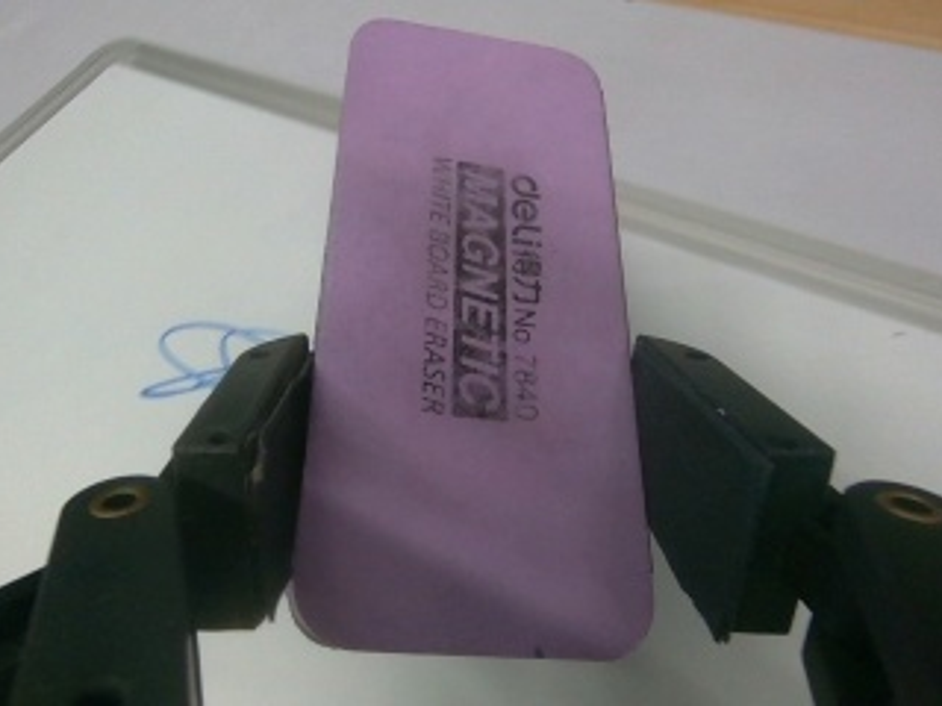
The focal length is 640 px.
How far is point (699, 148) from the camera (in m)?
0.23
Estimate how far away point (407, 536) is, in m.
0.09
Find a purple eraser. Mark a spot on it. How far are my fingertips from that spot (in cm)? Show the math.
Where the fingertips would meet: pixel (455, 389), depth ~ 11.2 cm
Purple eraser: pixel (472, 551), depth ~ 8.5 cm
Ahead = object depth - fingertip depth = 8.5 - 11.2 = -2.7 cm
Right of the fingertips ~ 0.0 cm
Down from the fingertips ~ 2.0 cm
Distance = sqrt(ahead**2 + right**2 + down**2) = sqrt((-2.7)**2 + 0.0**2 + 2.0**2) = 3.4 cm
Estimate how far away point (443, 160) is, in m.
0.11
